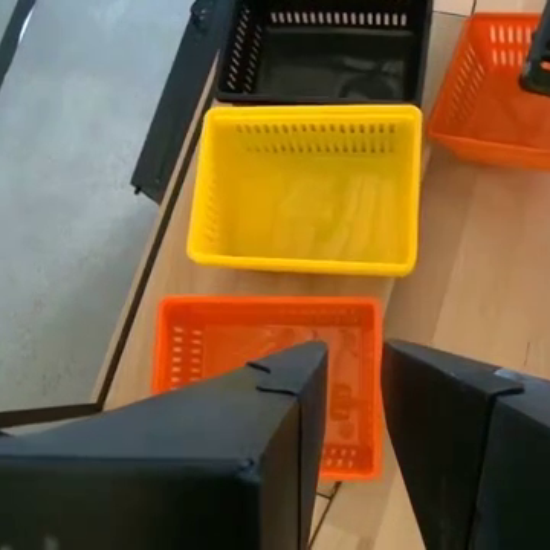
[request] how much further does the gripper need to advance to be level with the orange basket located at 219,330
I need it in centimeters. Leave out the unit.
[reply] 24.4
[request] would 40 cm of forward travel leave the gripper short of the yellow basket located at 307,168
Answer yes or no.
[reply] No
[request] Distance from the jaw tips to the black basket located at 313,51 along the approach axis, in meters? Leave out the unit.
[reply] 0.382
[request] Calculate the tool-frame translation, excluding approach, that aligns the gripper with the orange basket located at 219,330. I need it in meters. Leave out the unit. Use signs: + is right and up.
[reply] -0.080, -0.109
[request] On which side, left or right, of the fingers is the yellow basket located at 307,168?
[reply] left
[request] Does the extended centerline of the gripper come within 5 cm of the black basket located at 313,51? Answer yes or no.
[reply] No
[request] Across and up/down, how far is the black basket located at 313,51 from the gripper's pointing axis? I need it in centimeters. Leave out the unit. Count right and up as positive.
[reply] -0.9, 9.7
